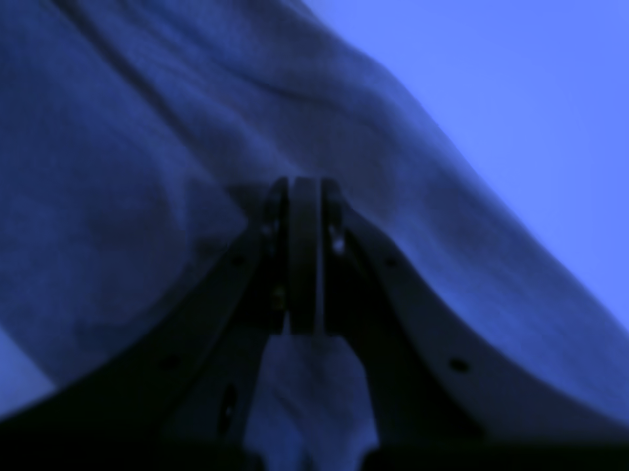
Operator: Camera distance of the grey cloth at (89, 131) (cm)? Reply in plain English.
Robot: Close to 15.5 cm.
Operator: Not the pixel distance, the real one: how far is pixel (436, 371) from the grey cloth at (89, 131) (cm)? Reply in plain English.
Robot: That's roughly 16.6 cm.
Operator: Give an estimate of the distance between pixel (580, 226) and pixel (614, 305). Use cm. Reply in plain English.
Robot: 3.7 cm or so.
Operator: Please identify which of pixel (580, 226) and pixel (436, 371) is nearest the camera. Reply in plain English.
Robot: Pixel (436, 371) is closer to the camera.
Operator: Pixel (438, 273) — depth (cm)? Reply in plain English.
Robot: The depth is 15.1 cm.
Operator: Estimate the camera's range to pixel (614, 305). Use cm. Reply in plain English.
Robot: Maybe 15.2 cm.
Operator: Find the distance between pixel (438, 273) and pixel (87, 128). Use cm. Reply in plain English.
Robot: I'd say 16.2 cm.
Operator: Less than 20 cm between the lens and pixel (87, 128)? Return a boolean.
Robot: True
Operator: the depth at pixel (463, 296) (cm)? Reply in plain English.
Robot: Roughly 15.2 cm from the viewpoint.
